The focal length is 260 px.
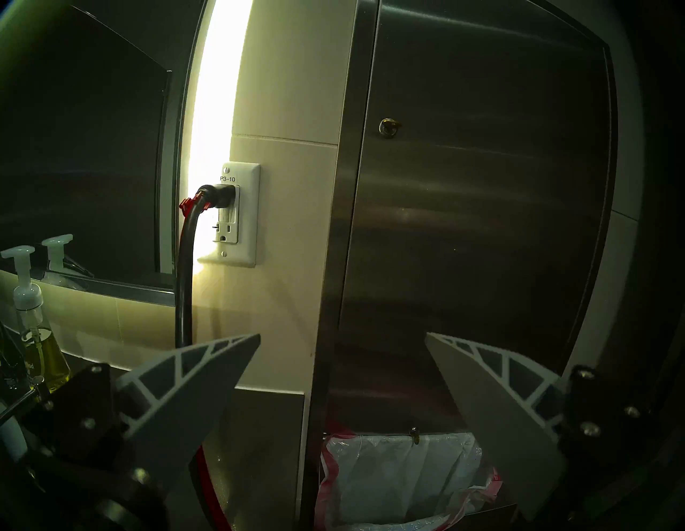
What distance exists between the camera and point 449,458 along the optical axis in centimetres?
50.1

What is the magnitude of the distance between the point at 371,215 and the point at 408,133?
0.335 ft

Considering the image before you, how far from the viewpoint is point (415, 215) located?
310mm

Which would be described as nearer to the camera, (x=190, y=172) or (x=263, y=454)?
(x=190, y=172)

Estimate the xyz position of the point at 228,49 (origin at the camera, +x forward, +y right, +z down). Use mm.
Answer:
(254, -129, -250)

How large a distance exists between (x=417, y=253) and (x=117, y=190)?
34.6 cm

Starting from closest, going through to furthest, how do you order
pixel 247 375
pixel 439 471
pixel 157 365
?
pixel 157 365, pixel 247 375, pixel 439 471

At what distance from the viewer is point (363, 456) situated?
0.487 metres

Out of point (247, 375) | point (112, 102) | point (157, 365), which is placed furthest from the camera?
point (247, 375)

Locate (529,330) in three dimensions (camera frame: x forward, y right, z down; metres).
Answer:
(0.366, 0.286, 0.097)

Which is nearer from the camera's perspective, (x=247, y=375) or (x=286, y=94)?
(x=286, y=94)

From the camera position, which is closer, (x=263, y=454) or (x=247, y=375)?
(x=263, y=454)

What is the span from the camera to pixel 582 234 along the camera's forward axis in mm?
334

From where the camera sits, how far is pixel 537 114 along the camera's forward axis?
28.7 centimetres

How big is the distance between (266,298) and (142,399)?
271mm

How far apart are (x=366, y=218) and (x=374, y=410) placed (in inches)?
12.53

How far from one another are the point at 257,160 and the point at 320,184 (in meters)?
0.077

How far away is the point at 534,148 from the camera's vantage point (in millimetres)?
298

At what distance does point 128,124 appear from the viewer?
0.219 meters

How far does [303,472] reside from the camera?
15.39 inches

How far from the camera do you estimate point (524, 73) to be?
27.2 cm

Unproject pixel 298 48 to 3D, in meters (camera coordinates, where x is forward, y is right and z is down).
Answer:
(0.260, -0.049, -0.246)

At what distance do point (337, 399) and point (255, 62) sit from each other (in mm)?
468
